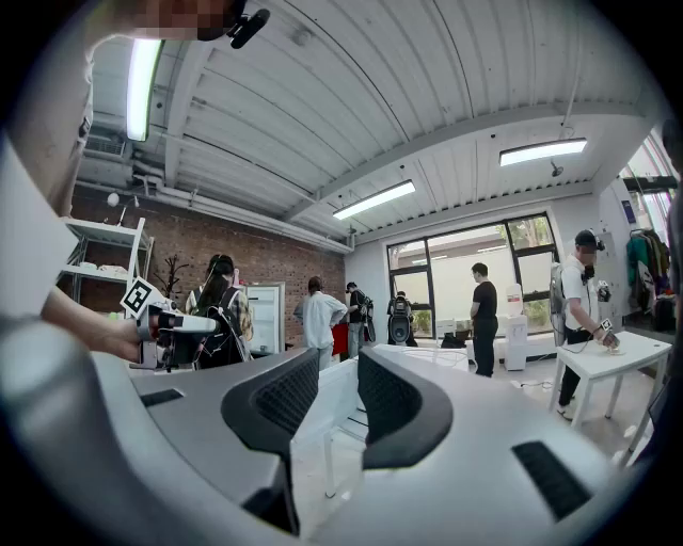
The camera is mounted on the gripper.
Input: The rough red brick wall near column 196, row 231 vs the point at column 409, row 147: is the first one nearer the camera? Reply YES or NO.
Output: NO
